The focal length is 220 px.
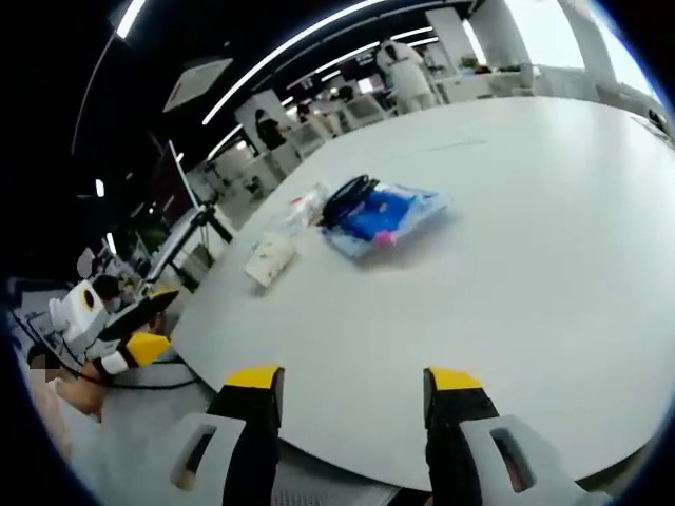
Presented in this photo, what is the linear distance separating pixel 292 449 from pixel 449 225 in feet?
1.01

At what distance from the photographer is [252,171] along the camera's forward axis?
12.869 feet

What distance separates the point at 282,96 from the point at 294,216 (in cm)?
550.8

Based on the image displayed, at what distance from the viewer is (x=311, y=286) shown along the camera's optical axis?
0.987 ft

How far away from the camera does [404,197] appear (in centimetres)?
26.6

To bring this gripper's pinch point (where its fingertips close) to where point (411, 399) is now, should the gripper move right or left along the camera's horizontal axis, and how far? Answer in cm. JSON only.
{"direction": "right", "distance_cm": 3.8}

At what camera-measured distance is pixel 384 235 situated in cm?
25.0

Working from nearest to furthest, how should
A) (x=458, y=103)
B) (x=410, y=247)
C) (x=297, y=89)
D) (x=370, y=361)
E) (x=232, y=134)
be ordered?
1. (x=370, y=361)
2. (x=410, y=247)
3. (x=458, y=103)
4. (x=297, y=89)
5. (x=232, y=134)

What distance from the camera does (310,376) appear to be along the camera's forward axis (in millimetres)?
202

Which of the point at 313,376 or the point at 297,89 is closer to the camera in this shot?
the point at 313,376

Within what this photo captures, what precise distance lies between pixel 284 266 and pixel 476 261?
0.29 meters

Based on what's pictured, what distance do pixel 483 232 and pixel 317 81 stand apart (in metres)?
3.75

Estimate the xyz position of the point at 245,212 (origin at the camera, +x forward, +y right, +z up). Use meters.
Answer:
(4.085, -2.113, 1.044)

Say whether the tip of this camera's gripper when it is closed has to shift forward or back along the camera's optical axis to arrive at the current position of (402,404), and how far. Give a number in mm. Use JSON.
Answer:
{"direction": "forward", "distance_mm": 21}

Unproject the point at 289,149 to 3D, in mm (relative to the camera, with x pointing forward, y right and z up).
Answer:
(3127, -958, 1827)

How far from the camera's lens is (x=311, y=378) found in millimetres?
201

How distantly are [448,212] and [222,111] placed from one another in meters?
5.92

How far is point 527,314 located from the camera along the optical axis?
0.14 meters

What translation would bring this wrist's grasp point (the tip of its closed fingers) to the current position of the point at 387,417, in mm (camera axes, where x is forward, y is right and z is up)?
(18, 19, -67)

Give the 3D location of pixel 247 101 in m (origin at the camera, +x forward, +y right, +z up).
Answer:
(3.831, -2.422, 3.841)

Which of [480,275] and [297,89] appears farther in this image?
[297,89]

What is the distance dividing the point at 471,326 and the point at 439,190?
23.3 centimetres

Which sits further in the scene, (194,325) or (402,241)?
(194,325)

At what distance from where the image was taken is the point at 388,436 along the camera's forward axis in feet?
0.43

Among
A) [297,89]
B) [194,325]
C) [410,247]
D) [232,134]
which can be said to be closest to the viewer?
[410,247]

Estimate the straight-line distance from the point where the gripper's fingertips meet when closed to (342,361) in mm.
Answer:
85

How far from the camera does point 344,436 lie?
0.15 meters
